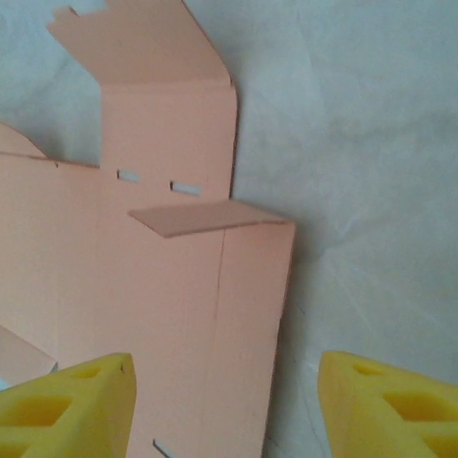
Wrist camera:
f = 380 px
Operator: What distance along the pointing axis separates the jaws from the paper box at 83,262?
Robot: Around 13.6 cm.
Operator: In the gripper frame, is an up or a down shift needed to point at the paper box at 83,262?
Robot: Down.
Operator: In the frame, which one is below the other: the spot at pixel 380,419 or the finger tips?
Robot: The spot at pixel 380,419.
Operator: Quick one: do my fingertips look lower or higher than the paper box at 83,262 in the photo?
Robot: Lower.
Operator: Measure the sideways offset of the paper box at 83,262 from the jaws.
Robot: Left 8.9 cm.
